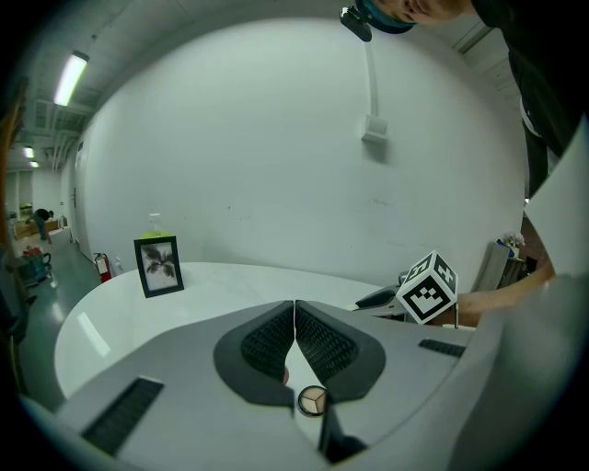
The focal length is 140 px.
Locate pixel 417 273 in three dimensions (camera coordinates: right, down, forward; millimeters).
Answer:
(181, 59, 160)

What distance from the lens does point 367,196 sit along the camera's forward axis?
0.486 metres

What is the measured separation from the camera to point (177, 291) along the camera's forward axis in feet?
1.030

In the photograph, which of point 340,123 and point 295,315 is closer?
point 295,315

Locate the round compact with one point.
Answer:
(311, 401)

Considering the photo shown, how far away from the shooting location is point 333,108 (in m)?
0.428

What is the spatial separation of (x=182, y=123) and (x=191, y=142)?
15.4 centimetres

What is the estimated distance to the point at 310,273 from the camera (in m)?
0.547

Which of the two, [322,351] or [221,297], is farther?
[221,297]

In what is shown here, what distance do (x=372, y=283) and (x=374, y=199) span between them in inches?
14.29

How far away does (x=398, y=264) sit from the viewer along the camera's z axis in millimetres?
523

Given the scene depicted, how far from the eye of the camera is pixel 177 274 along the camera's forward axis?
1.047ft

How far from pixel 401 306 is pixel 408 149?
60.7 cm

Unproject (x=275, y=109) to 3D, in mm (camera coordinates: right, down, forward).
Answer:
(-72, -501, 448)

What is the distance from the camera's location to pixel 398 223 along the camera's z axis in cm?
49.2

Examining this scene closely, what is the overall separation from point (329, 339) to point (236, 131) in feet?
2.255

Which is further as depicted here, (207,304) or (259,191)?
(259,191)

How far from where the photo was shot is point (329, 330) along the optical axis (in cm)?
6.8
